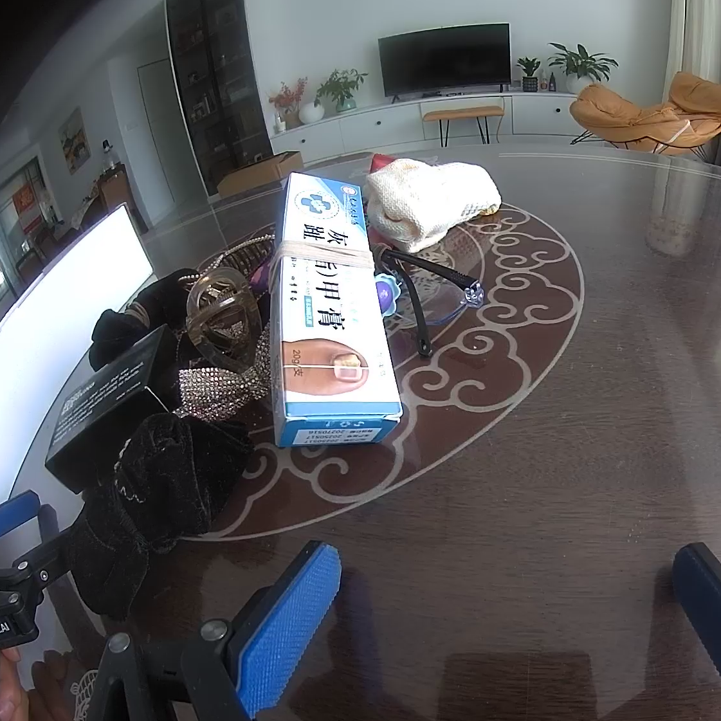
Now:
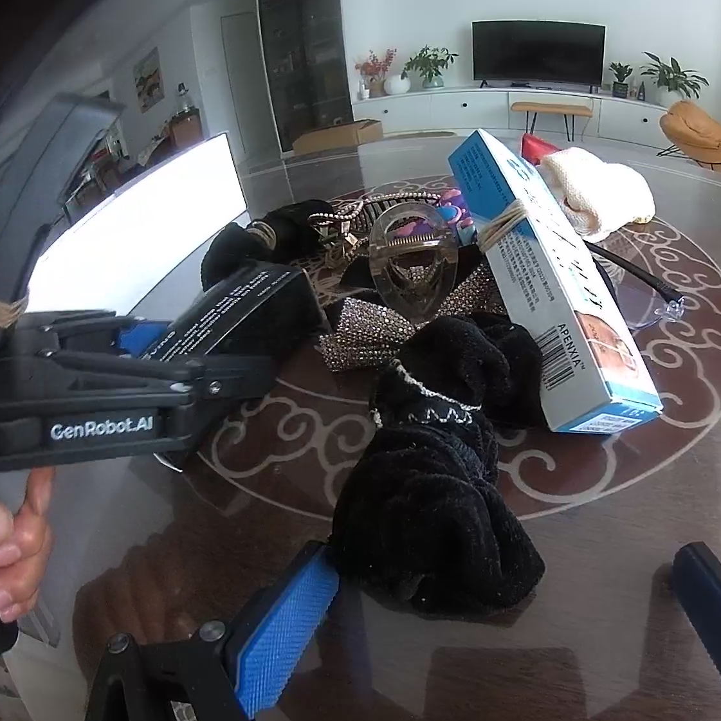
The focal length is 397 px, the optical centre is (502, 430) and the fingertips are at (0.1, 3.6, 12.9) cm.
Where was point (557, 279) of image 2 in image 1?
[281, 314]
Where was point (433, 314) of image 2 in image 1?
[252, 363]
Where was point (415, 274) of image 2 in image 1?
[236, 331]
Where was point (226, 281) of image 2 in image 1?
[108, 367]
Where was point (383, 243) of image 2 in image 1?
[194, 315]
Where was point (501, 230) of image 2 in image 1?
[274, 273]
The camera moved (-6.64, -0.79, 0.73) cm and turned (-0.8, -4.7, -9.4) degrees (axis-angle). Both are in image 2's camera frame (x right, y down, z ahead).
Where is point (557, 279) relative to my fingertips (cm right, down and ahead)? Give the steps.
Same point in image 1: (281, 314)
Lens distortion: too large to triangulate
Estimated depth ≈ 11.5 cm
Right of the camera ≈ 1.7 cm
Down from the camera ≈ -4.6 cm
From the fingertips = (right, down, depth) − fingertips = (1.7, -4.6, 11.5) − (0.1, 3.6, 12.9) = (1.6, -8.2, -1.4) cm
Between the fingers? no
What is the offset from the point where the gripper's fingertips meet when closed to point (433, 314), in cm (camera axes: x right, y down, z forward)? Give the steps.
Same point in image 1: (252, 363)
Lens distortion: too large to triangulate
Estimated depth ≈ 15.3 cm
Right of the camera ≈ -2.8 cm
Down from the camera ≈ -4.7 cm
From the fingertips = (right, down, depth) − fingertips = (-2.8, -4.7, 15.3) − (0.1, 3.6, 12.9) = (-2.9, -8.3, 2.4) cm
Between the fingers? no
